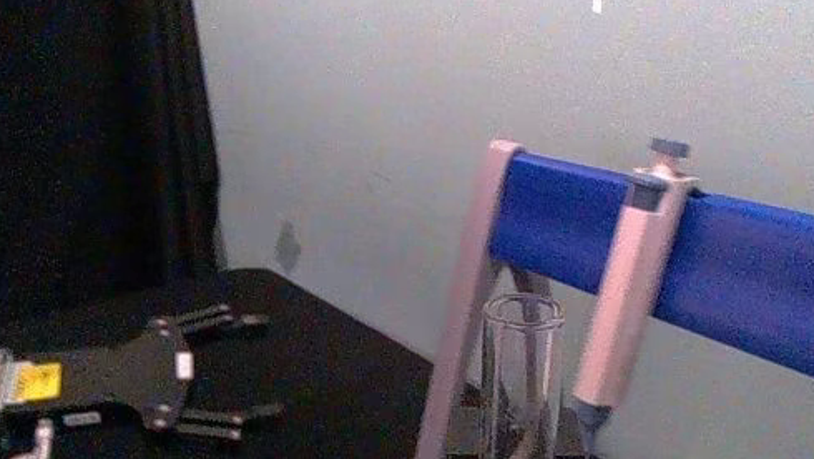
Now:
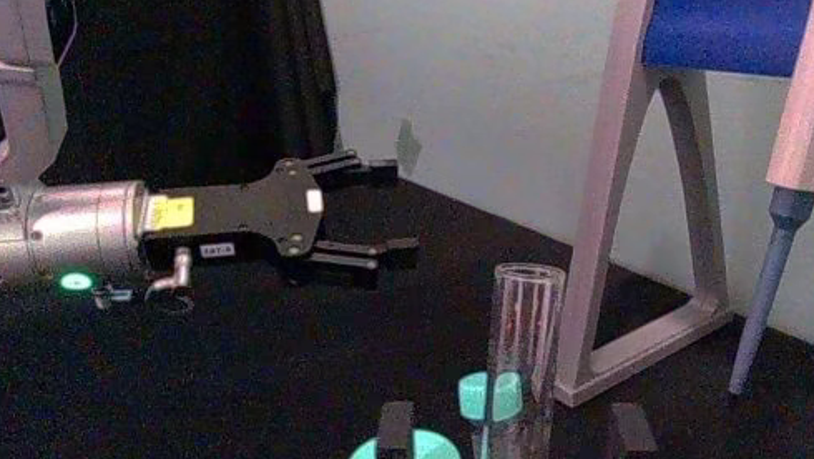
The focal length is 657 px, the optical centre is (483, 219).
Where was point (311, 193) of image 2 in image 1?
[181, 356]
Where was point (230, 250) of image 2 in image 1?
[95, 418]
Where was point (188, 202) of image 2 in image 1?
[55, 369]
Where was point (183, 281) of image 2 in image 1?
[44, 458]
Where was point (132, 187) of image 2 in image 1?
out of view
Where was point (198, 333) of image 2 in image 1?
out of view
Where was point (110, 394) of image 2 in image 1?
out of view
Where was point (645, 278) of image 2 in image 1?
hidden
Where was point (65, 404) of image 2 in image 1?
out of view
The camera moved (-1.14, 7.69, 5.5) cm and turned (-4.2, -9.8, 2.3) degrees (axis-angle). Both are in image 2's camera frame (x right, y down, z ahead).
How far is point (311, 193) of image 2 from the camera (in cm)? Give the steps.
In image 1: (181, 356)
Lens distortion: small
Corrected for the turn = (181, 356) rotated by (4.2, 9.8, -2.3) degrees = (315, 309)
Shift in y = 309 - 193 = 116 px
Pixels from centre = 309 - 219 = 90 px
Depth = (focal length * move down - pixels from centre * move ahead) / shift = (657 * 7.69 - 90 * 5.5) / 116 = (5052.33 - 495) / 116 = 4557.33 / 116 = 39.3 cm
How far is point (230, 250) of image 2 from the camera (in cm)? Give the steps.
In image 1: (95, 418)
Lens distortion: small
Corrected for the turn = (95, 418) rotated by (4.2, 9.8, -2.3) degrees = (246, 365)
Shift in y = 365 - 250 = 115 px
Pixels from centre = 365 - 219 = 146 px
Depth = (focal length * move down - pixels from centre * move ahead) / shift = (657 * 7.69 - 146 * 5.5) / 115 = (5052.33 - 803) / 115 = 4249.33 / 115 = 37.0 cm
